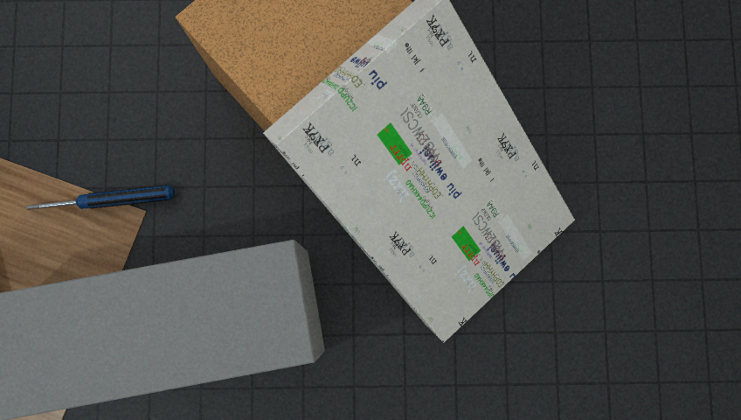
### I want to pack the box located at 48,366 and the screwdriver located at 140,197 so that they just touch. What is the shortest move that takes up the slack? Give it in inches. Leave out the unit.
2.3

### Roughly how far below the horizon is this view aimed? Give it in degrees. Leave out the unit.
83

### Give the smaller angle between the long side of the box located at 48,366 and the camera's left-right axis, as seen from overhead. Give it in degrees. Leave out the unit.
10

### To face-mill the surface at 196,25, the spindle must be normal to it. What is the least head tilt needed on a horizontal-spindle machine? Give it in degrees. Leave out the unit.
90

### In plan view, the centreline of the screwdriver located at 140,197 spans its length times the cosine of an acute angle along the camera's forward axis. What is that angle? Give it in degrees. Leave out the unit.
81

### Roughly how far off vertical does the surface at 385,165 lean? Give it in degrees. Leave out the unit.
52

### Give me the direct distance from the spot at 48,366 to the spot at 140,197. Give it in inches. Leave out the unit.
6.1

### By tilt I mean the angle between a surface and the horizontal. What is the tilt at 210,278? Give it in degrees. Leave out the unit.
0

